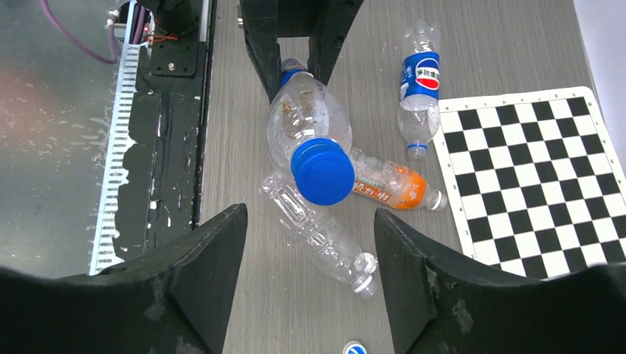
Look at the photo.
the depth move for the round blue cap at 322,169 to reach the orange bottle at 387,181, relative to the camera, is farther
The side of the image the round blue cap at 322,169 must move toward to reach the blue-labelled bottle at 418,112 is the right.
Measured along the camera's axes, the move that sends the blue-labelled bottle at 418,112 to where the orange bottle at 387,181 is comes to 56 mm left, 104 mm down and 42 mm back.
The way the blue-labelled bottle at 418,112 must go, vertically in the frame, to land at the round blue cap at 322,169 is down.
